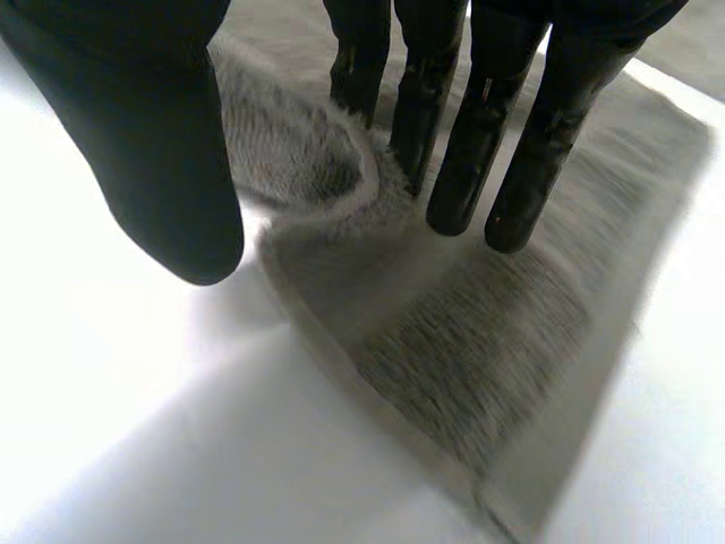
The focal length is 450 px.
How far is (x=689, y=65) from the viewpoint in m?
0.52

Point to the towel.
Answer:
(454, 340)
